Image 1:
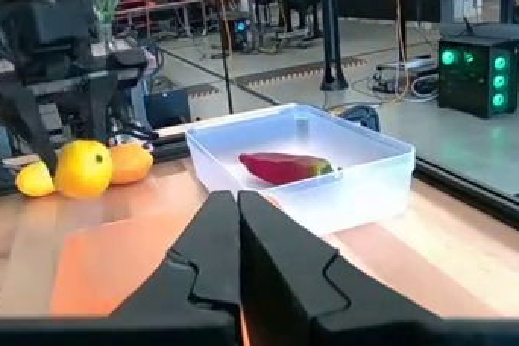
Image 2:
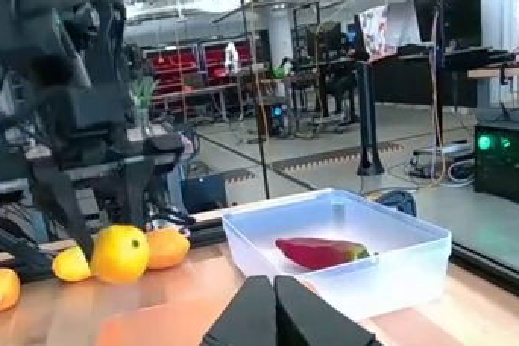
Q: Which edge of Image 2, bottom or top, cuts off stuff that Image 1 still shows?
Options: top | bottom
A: bottom
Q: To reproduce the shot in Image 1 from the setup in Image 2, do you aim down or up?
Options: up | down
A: down
